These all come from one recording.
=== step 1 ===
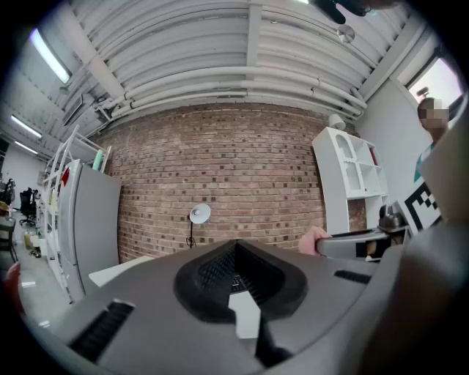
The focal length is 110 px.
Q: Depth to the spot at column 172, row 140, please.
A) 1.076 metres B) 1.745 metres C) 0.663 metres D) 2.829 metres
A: A
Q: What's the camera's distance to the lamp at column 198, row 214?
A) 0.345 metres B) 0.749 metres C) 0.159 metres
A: B
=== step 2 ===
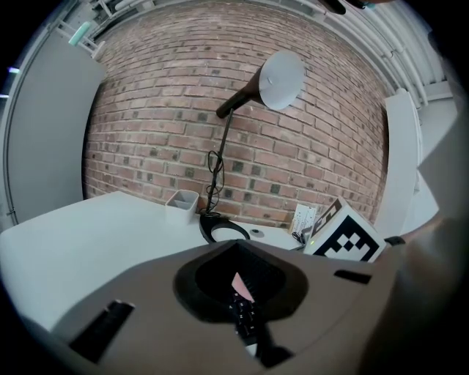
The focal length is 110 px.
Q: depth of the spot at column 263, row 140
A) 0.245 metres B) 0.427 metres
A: B
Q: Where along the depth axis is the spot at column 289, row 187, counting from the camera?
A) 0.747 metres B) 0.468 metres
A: B
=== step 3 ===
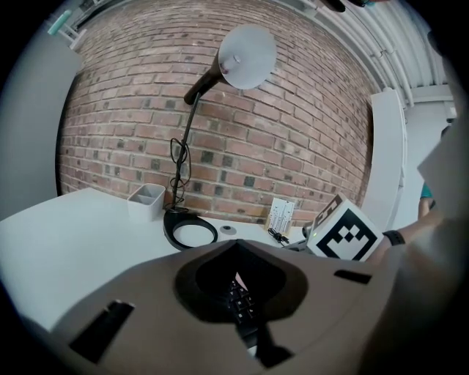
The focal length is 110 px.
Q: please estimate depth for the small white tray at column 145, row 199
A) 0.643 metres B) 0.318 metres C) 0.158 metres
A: B
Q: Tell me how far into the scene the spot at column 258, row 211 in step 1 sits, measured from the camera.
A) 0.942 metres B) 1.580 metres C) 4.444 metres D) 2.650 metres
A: A
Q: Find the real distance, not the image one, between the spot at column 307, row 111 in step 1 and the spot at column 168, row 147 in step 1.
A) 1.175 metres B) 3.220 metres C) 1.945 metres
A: C
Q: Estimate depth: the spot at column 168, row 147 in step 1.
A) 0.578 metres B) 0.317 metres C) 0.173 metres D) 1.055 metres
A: D
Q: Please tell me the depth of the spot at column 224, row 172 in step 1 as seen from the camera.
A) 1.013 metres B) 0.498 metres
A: A
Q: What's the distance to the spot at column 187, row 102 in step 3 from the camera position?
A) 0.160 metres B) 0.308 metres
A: B
